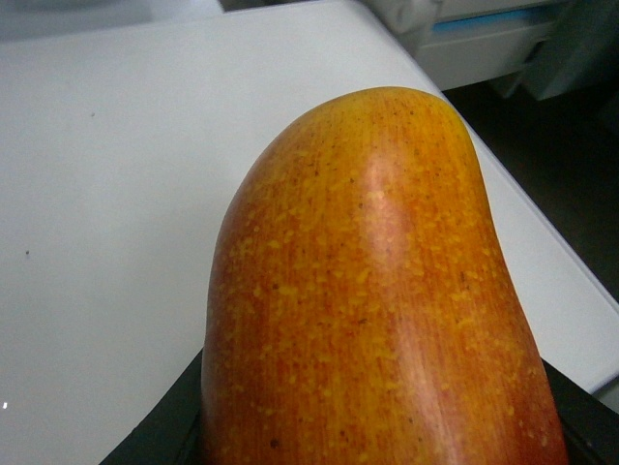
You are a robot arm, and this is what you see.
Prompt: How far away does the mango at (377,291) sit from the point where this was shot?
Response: 2.2 inches

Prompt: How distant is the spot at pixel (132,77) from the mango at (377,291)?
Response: 8.1 inches

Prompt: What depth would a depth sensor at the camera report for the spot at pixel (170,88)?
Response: 8.0 inches

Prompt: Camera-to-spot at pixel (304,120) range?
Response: 2.9 inches

